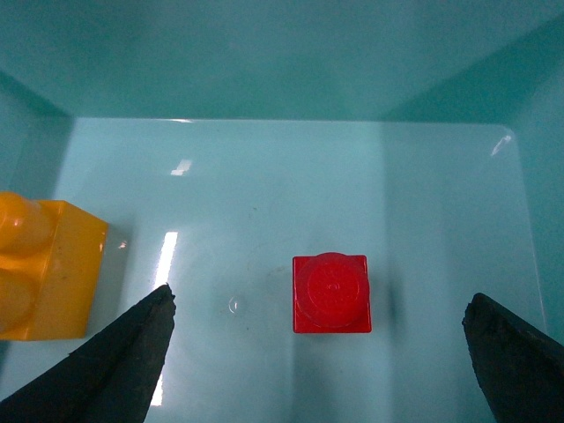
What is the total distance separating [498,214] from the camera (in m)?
0.195

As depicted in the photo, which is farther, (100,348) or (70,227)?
(70,227)

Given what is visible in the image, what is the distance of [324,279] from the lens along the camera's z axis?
0.131 metres

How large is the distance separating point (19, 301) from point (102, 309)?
4.8cm

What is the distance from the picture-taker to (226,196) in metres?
0.209

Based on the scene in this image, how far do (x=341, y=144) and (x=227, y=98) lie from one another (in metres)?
0.072

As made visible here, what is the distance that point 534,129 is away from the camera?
0.182 metres

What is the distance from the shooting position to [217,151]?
0.218m

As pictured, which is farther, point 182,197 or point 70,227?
point 182,197

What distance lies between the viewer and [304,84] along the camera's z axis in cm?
18.4

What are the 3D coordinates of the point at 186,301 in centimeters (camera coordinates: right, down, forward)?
(-5.4, 4.4, 19.0)

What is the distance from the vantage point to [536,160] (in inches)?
7.12

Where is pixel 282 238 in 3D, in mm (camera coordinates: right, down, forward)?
(-2, 11, 198)

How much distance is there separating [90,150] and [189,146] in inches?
2.52

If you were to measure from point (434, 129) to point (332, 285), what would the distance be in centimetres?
13.3

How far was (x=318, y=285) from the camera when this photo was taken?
13.1 centimetres

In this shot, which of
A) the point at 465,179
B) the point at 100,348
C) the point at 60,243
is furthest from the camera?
the point at 465,179

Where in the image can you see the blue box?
(282,62)
